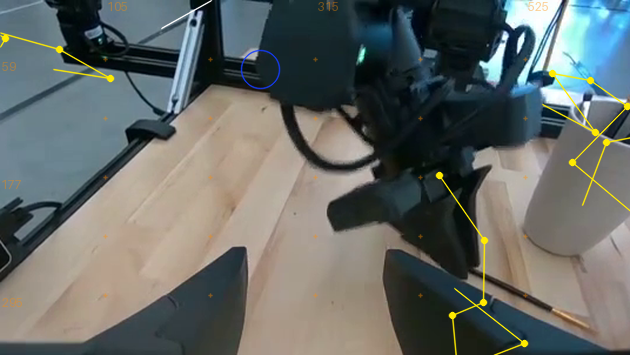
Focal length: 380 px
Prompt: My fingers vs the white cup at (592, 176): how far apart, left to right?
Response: right: 22.9 centimeters

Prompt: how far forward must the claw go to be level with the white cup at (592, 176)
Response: around 19.0 centimeters

